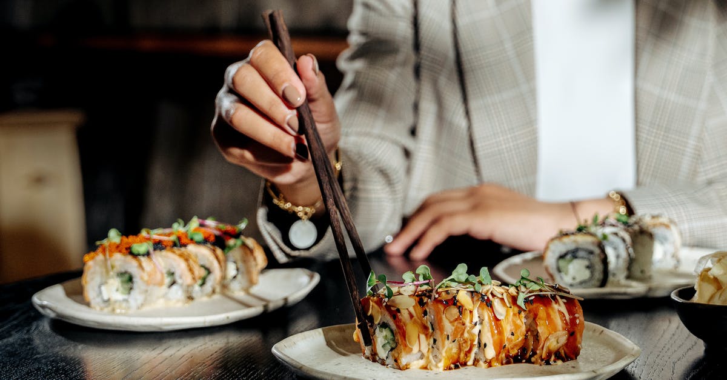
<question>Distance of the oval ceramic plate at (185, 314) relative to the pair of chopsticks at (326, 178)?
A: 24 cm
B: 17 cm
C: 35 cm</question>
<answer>B: 17 cm</answer>
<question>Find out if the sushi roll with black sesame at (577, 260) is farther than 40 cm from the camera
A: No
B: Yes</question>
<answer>B: Yes</answer>
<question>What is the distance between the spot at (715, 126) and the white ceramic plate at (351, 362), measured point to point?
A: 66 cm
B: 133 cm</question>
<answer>A: 66 cm</answer>
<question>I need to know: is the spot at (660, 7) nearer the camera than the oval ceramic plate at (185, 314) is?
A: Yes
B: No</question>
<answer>B: No</answer>
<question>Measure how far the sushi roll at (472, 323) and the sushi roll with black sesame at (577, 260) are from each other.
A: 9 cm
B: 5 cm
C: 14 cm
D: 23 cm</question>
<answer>D: 23 cm</answer>
